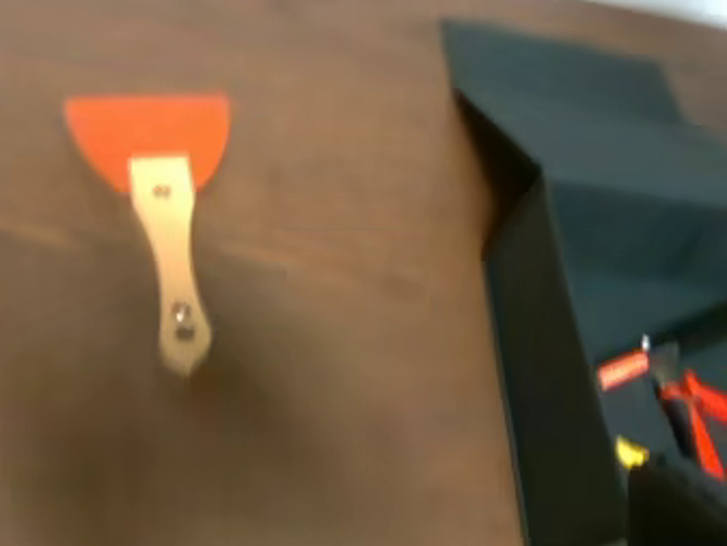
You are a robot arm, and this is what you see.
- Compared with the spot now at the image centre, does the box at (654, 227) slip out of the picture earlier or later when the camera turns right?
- Later.
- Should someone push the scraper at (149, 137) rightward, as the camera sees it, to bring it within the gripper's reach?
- Yes.
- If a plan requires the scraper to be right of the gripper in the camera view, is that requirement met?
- No.
